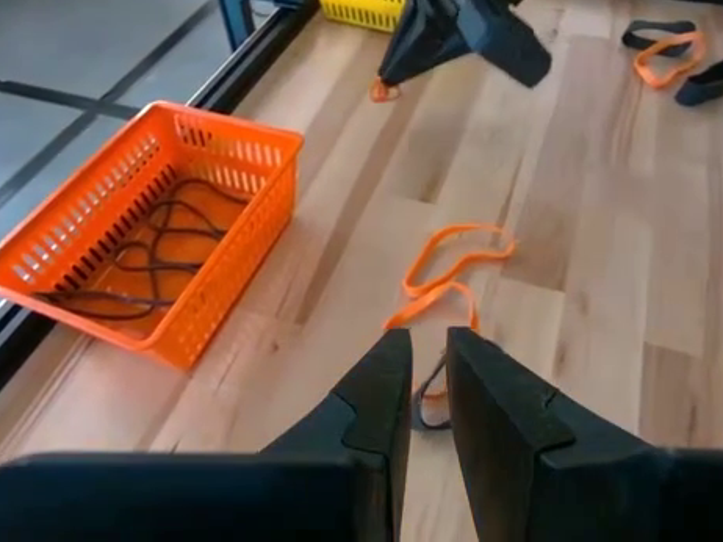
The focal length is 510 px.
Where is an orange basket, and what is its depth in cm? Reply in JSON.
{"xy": [190, 149], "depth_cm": 33.6}
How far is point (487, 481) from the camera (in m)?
0.077
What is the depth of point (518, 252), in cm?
31.0
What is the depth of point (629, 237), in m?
0.313
